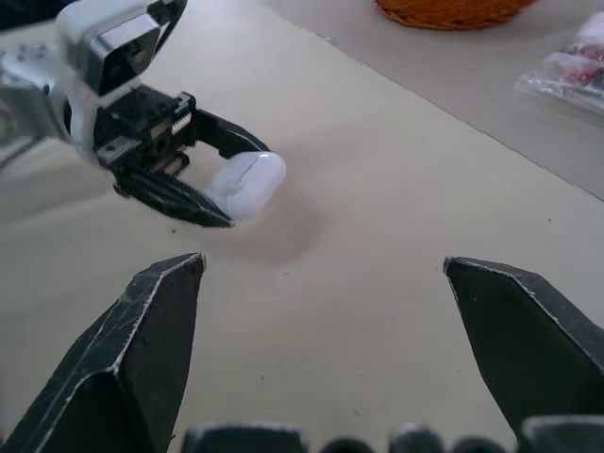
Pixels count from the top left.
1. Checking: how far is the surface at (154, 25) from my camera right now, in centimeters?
20.1 cm
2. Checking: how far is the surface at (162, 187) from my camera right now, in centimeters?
22.9 cm
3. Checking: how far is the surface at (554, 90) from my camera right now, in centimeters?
32.0 cm
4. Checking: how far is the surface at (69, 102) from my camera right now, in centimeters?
22.0 cm
